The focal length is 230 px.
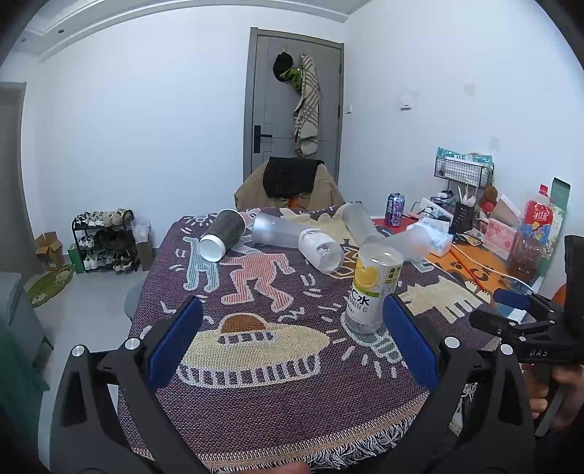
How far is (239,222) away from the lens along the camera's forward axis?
554mm

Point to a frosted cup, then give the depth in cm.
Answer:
(272, 230), 53.9 cm

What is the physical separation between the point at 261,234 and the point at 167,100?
1.681m

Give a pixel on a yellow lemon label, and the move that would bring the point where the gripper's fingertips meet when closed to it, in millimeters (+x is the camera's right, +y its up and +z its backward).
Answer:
[372,290], offset (104, -38, -139)

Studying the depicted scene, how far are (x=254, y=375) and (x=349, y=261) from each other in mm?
349

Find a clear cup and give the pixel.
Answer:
(321, 250)

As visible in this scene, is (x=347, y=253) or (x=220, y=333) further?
(x=347, y=253)

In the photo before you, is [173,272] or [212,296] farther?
[173,272]

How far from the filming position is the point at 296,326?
32.2cm

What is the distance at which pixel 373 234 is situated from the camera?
55.1 cm

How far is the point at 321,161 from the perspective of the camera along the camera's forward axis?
119.9 centimetres

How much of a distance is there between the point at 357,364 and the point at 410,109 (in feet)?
4.700

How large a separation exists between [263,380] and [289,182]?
1.067 meters

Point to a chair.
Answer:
[330,189]

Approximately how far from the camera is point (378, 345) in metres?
0.286

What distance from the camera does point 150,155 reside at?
152.2cm

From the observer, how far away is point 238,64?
1449 millimetres

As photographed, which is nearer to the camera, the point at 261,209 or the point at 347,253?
the point at 347,253

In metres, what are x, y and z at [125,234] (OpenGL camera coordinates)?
(-1.404, -0.009, -1.513)

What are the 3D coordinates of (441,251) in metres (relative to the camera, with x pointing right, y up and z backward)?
(0.430, -0.051, -0.539)

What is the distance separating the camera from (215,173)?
5.816 ft
